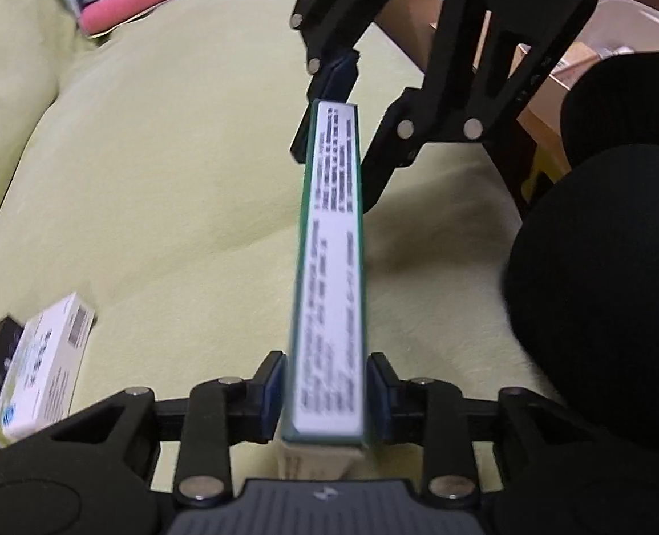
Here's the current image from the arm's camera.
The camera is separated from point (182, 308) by 253 millimetres.
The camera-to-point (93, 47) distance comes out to 966 millimetres.
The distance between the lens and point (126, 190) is 380 millimetres.
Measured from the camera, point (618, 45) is 545 millimetres away.
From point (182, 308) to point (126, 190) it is 194 millimetres.
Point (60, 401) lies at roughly 218 millimetres from the camera.
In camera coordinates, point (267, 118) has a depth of 362 millimetres.
